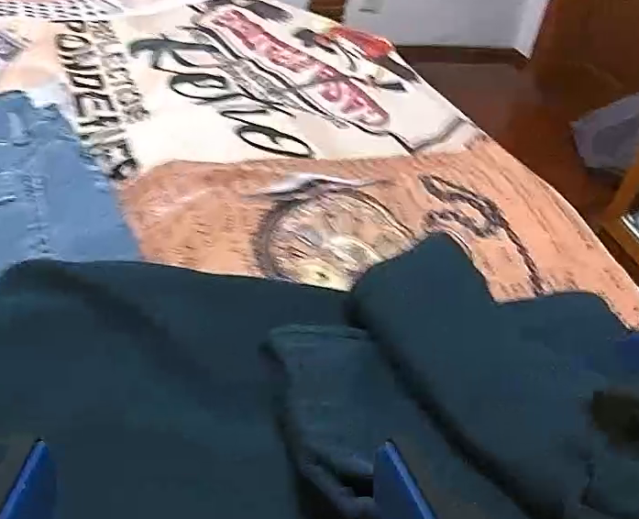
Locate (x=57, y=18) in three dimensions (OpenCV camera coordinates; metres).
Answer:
(-0.287, -0.285, 0.553)

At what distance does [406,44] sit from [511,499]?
2.064m

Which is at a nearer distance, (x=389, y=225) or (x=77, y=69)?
(x=389, y=225)

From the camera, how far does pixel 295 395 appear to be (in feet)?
0.748

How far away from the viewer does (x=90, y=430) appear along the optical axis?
20.4 centimetres

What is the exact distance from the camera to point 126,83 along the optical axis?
0.529 metres

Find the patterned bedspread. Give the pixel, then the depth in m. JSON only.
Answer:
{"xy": [303, 150], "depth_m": 0.458}

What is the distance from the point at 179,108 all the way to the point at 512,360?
14.80 inches

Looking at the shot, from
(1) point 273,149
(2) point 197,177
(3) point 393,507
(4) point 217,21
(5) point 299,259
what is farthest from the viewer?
(4) point 217,21

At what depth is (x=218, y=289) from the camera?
26.5 centimetres

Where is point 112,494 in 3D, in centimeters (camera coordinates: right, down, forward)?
(-7.5, 8.8, 18.5)

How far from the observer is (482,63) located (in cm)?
222.7

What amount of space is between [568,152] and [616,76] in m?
0.438

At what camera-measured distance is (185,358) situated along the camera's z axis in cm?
23.6

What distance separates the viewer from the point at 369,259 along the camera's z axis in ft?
1.245

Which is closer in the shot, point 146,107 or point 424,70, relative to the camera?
point 146,107

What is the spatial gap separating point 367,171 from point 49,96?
0.313 metres

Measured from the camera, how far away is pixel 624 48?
1.811 m
